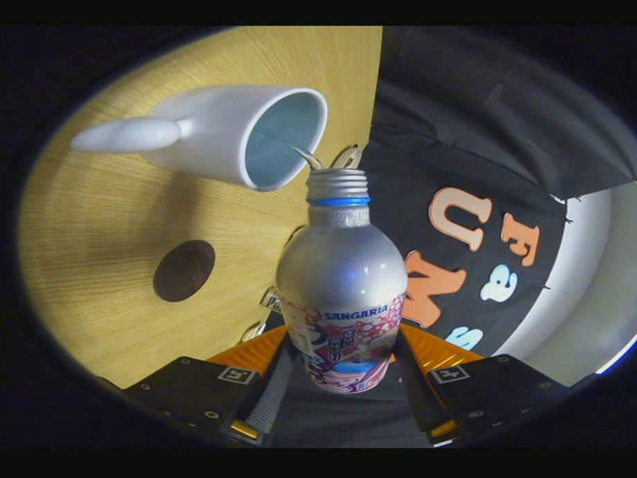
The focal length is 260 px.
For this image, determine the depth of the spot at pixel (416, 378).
The spot at pixel (416, 378) is at a depth of 7.1 cm.
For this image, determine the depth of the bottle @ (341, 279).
The bottle @ (341, 279) is at a depth of 8.5 cm.
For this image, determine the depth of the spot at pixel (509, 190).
The spot at pixel (509, 190) is at a depth of 95.4 cm.
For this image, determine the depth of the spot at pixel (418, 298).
The spot at pixel (418, 298) is at a depth of 86.0 cm.
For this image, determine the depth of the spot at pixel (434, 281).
The spot at pixel (434, 281) is at a depth of 87.0 cm.
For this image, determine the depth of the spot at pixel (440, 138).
The spot at pixel (440, 138) is at a depth of 97.7 cm.
